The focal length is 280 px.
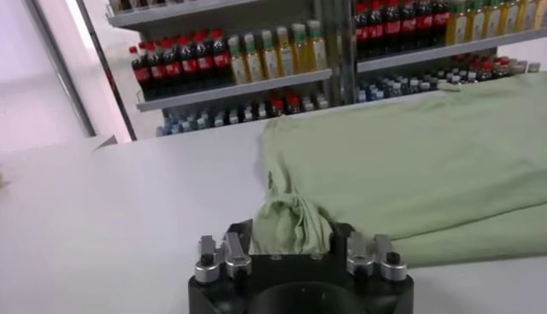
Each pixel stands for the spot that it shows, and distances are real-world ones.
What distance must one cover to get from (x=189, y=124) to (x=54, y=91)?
1.22 meters

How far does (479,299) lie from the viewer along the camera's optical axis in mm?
164

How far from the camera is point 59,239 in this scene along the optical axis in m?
0.28

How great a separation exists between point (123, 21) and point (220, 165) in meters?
1.10

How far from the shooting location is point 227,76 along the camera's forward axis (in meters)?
1.27

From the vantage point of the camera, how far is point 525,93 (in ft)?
1.38

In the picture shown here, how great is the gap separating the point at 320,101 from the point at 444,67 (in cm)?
71.9

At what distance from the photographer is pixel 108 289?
214mm

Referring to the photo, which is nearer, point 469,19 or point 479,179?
point 479,179

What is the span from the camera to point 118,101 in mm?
1181

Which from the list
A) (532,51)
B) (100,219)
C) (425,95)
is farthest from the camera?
(532,51)

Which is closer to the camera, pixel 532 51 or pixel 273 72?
pixel 273 72

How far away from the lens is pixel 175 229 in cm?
26.8

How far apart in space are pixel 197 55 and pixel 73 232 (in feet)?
3.49

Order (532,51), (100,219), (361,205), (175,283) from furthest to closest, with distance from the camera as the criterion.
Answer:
(532,51), (100,219), (361,205), (175,283)

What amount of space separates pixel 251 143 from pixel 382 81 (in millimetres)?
1191

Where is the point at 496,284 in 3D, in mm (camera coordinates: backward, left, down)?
(-170, -136, 75)

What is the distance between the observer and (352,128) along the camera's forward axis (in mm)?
413

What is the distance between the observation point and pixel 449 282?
180 millimetres

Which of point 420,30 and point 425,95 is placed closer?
point 425,95

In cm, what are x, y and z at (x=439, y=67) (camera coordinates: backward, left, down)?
(-148.9, -88.4, -49.8)

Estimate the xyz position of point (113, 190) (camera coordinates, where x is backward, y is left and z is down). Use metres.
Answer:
(-0.363, 0.207, 0.038)

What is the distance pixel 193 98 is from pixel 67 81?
1170mm
